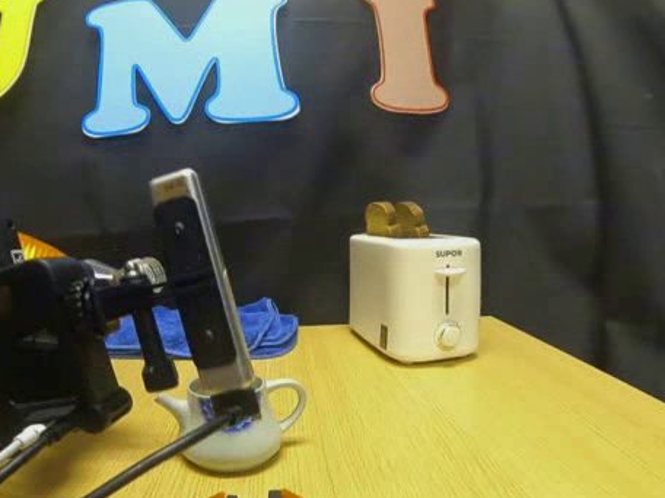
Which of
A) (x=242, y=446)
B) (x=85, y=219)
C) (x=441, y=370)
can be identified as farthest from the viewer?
(x=85, y=219)

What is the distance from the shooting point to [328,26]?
2.409 feet

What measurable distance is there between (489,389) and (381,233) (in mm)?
281

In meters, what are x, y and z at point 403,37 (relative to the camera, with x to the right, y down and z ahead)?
(0.145, -0.439, 0.763)

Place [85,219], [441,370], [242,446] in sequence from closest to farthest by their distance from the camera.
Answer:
[242,446] < [441,370] < [85,219]

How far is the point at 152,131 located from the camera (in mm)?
684

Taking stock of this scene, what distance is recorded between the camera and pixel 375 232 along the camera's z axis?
65.4 centimetres

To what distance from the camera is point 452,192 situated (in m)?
0.796

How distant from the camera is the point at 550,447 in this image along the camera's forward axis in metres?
0.319

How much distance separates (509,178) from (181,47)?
61.8 centimetres

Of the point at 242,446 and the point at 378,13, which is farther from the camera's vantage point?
the point at 378,13

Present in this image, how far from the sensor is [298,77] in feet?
2.387

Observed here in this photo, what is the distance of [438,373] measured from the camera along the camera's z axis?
20.02 inches

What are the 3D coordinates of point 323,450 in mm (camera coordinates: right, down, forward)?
(-2, 178, 332)

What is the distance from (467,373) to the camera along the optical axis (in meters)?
0.505

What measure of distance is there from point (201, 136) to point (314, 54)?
0.824 feet

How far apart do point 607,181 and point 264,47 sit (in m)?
0.629

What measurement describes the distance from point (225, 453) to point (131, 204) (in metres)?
0.525

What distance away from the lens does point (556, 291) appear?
75.2cm

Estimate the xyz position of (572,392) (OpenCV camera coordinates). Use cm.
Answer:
(26.5, 16.1, 42.9)

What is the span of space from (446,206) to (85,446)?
2.245 feet

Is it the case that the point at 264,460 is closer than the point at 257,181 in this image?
Yes
